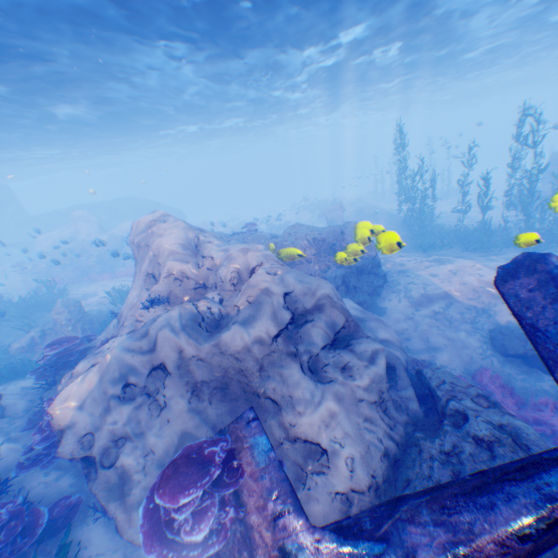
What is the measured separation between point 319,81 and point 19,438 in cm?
2740

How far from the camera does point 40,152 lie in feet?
100.0

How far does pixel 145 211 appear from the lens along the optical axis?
39.8 meters

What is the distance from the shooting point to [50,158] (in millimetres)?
34781

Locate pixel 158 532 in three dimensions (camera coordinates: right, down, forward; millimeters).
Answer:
(-1839, 3858, 4250)

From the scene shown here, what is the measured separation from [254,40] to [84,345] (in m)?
16.1

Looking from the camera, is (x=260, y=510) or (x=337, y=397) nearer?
(x=260, y=510)

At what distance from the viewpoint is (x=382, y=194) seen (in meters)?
39.7

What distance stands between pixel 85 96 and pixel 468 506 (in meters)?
24.3

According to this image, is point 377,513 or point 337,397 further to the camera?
point 337,397

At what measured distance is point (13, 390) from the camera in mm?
9570

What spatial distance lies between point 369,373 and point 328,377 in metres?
0.90

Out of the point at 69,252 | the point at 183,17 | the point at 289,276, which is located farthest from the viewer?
the point at 69,252

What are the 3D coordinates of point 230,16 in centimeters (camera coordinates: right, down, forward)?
(-201, -1090, 1157)

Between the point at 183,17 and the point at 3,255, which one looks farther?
the point at 3,255

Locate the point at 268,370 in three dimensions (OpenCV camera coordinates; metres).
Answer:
(-0.23, 1.96, 5.95)

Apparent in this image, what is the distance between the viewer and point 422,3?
13.3m

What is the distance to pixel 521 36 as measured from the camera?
20.2m

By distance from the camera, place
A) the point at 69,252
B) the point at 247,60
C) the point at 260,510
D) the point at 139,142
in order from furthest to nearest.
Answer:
the point at 139,142 > the point at 69,252 > the point at 247,60 > the point at 260,510

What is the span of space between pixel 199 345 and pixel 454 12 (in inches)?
823

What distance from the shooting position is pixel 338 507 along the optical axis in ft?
16.0

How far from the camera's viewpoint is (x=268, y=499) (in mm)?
4102

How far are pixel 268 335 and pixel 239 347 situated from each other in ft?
2.27
